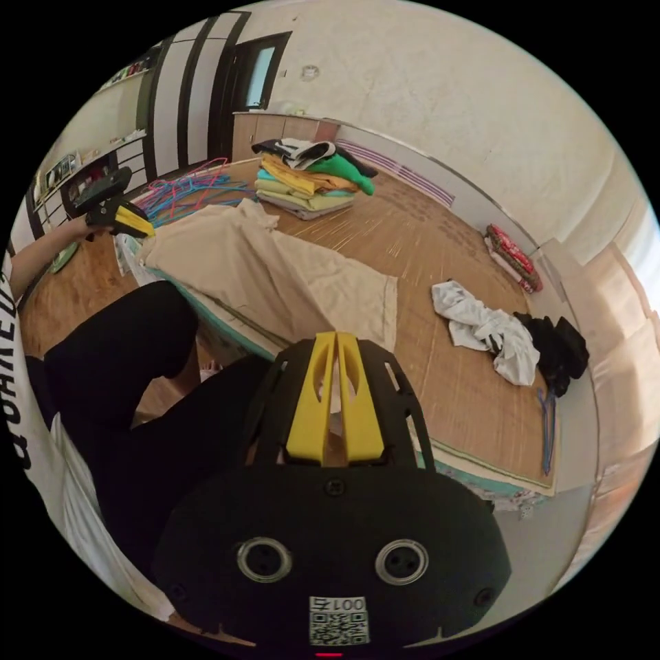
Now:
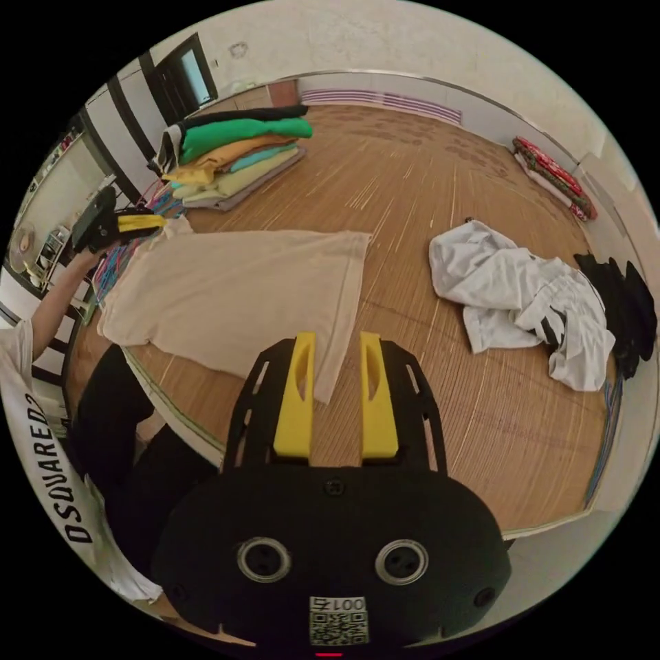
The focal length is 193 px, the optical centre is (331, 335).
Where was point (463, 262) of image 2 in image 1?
[451, 298]
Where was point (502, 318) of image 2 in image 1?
[468, 331]
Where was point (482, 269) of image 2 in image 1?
[460, 304]
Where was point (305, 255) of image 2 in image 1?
[372, 272]
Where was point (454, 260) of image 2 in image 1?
[446, 297]
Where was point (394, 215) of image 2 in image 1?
[413, 266]
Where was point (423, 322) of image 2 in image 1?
[431, 324]
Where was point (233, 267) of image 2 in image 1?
[325, 261]
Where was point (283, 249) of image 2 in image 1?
[358, 263]
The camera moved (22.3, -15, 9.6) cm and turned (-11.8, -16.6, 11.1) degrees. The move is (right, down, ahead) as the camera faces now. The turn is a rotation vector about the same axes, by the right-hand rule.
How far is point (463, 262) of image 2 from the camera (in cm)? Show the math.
In image 1: (451, 298)
Lens distortion: too large to triangulate
Depth ≈ 23.0 cm
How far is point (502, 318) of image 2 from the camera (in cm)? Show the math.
In image 1: (468, 331)
Lens distortion: too large to triangulate
Depth ≈ 21.5 cm
